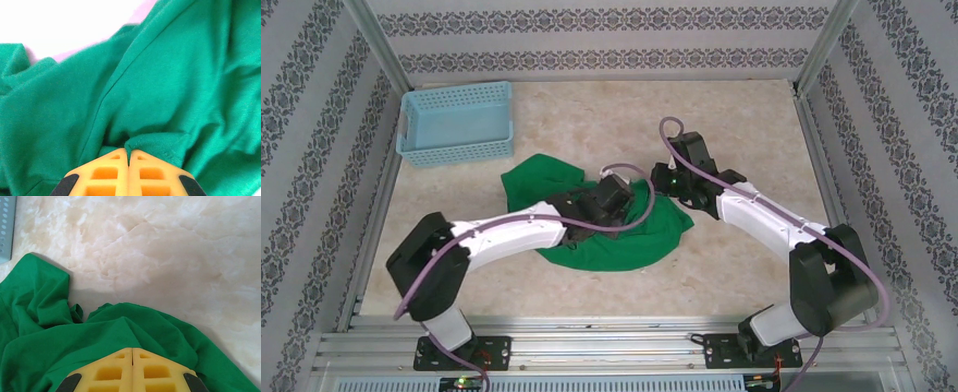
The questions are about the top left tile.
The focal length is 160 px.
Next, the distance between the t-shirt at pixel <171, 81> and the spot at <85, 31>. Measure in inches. About 5.7 in apart.
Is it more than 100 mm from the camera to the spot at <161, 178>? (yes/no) no
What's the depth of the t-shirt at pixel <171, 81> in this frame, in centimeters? Maybe 11.9 cm.
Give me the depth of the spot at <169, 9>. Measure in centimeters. The depth is 11.5 cm.
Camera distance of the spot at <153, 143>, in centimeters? Maybe 10.2 cm.
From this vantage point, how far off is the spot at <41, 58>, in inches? Roughly 7.9 in.
